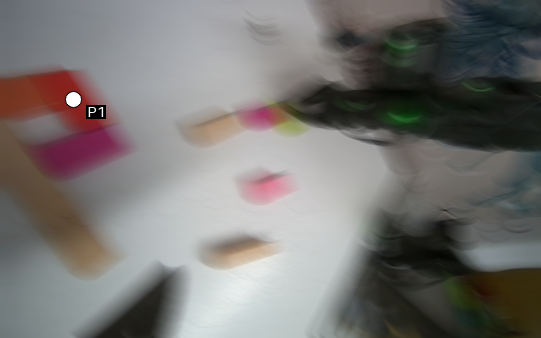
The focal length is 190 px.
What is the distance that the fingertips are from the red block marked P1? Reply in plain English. Close to 248 mm.
